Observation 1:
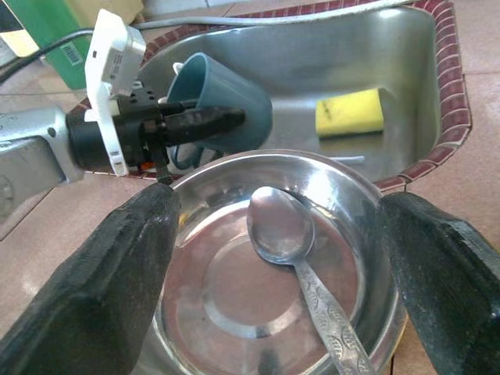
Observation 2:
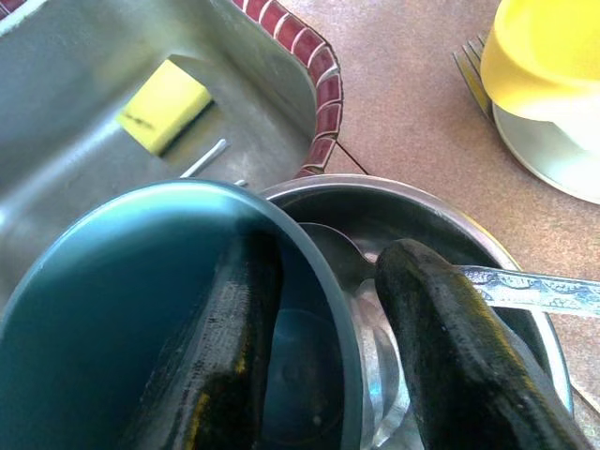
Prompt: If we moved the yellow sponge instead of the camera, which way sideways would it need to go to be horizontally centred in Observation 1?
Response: left

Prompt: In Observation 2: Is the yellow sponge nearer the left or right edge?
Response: left

